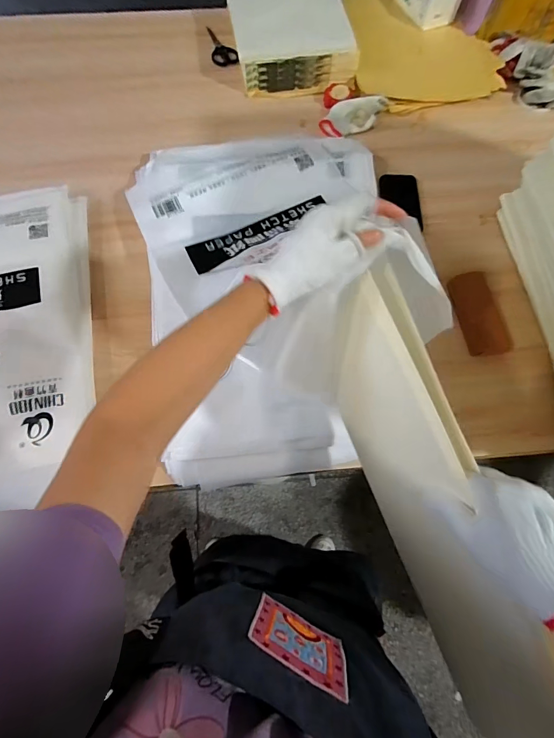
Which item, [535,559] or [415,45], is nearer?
[535,559]

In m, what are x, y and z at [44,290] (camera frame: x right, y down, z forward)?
(-0.403, -0.135, 0.637)

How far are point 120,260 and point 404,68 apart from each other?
81.3 centimetres

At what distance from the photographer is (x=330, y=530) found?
130.2 centimetres

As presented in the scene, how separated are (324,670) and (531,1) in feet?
4.35

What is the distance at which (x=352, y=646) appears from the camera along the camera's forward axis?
32.8 centimetres

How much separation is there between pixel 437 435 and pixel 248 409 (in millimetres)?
292

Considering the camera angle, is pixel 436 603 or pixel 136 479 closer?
pixel 136 479

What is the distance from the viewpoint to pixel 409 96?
882mm

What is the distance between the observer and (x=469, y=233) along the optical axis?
2.643 ft

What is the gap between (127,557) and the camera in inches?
50.18

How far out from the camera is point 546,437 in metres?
0.62

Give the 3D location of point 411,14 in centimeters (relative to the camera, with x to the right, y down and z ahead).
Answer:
(32.9, -87.4, 94.5)

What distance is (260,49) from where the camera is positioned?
0.83 m

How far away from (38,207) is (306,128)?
23.38 inches

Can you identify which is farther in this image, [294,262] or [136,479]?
[294,262]

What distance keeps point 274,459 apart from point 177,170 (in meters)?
0.59

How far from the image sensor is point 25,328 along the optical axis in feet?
1.97

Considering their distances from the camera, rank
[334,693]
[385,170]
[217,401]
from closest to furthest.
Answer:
1. [334,693]
2. [217,401]
3. [385,170]

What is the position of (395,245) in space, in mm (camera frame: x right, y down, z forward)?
(123, -129, 395)

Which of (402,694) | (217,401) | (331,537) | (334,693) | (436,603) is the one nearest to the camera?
(334,693)

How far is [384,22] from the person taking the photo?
94.9 centimetres

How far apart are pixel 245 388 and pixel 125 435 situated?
0.935ft
